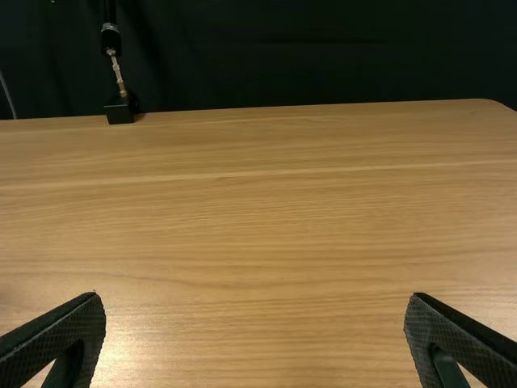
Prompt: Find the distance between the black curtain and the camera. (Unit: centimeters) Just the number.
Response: 65.5

